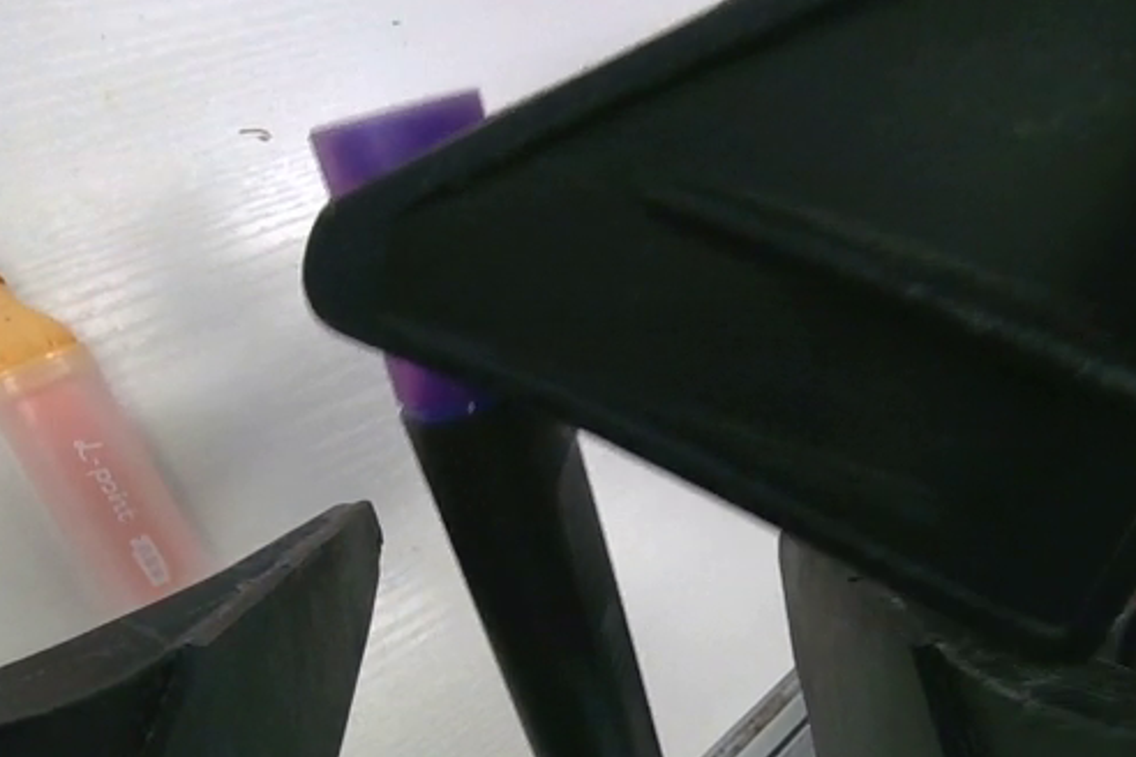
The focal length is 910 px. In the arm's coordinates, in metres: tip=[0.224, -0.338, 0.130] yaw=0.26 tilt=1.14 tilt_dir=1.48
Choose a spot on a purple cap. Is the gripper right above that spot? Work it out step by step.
Purple cap: at (359, 151)
Going straight down, the gripper lands at: (578, 522)
Offset right in the picture ≈ -0.055 m
Offset up in the picture ≈ 0.034 m
Picture right, in the arm's axes = (cos(yaw), sin(yaw)) = (cos(0.26), sin(0.26)) = (0.966, 0.257)
Picture up, in the arm's axes = (-sin(yaw), cos(yaw)) = (-0.257, 0.966)
Move = offset right * picture right + offset up * picture up = -0.055 * (0.966, 0.257) + 0.034 * (-0.257, 0.966) = (-0.062, 0.019) m
Goal = tip + move = (0.224, -0.338) + (-0.062, 0.019) = (0.162, -0.319) m
Distance to move = sqrt((-0.062)^2 + 0.019^2) = 0.065 m
Lined up (within 0.02 m)? 0.065 >= 0.02, so no
